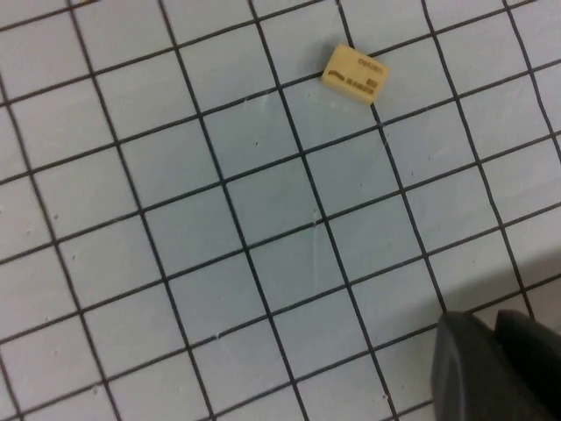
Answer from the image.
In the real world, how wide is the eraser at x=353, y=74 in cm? 3.5 cm
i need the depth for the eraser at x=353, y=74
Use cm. 31.5 cm
